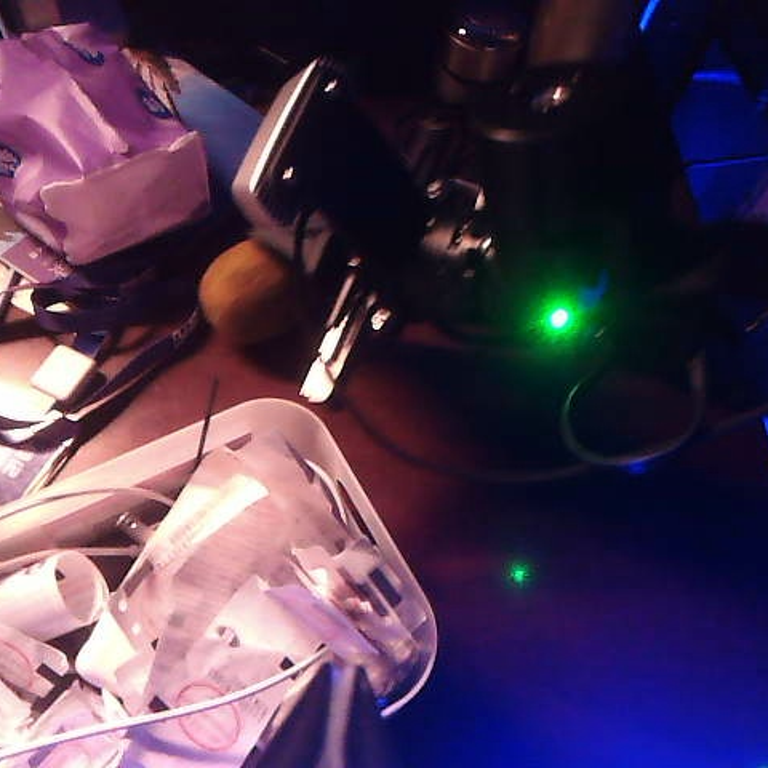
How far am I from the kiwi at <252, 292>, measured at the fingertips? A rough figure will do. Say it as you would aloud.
Thirty-five centimetres.
